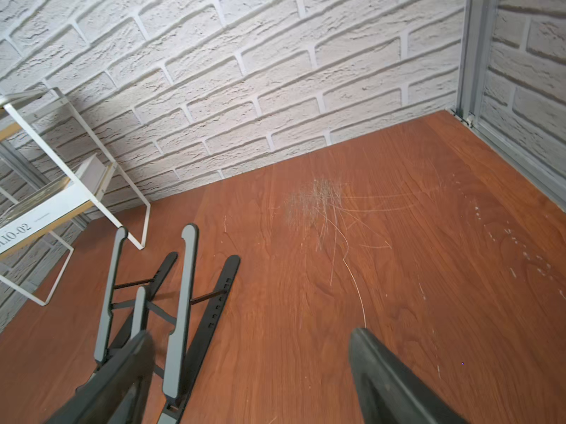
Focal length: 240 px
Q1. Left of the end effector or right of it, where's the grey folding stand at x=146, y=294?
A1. left

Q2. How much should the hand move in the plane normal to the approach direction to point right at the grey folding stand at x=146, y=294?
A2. 173 millimetres to the left / 197 millimetres down

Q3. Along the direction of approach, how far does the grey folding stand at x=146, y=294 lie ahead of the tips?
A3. approximately 219 millimetres

